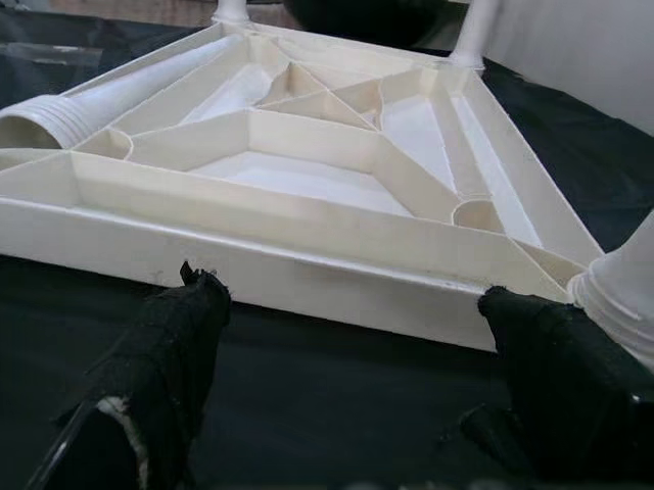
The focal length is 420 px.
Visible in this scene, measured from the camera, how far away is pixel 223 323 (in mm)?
99

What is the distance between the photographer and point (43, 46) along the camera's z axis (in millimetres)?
392

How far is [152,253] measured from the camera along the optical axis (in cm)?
15.8

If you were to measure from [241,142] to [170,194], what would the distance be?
0.312ft

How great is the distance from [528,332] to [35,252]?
17.9cm

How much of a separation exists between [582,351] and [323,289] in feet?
0.332

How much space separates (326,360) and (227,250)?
0.178 feet

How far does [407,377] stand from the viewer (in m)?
0.153

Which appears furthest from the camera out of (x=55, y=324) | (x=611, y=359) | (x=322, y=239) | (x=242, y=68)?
(x=242, y=68)

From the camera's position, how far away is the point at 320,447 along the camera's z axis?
0.411 ft

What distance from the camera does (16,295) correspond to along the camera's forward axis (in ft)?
0.508

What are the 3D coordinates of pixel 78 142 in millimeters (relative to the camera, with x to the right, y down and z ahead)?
(-129, -53, 208)

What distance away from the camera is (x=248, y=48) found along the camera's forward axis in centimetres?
43.3

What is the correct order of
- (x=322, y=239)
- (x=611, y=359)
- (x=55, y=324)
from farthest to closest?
(x=322, y=239)
(x=55, y=324)
(x=611, y=359)

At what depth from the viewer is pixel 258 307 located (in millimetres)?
168

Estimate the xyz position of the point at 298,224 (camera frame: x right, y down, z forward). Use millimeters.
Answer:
(-15, -10, 186)

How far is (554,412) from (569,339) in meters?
0.014

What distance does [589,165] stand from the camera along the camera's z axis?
0.361 m

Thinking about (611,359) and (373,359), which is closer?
(611,359)

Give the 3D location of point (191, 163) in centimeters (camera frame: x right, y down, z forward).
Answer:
(-8.3, -4.8, 24.2)

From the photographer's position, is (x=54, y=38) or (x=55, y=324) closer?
(x=55, y=324)

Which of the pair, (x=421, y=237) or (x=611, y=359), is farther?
(x=421, y=237)

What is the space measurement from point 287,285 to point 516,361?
92mm
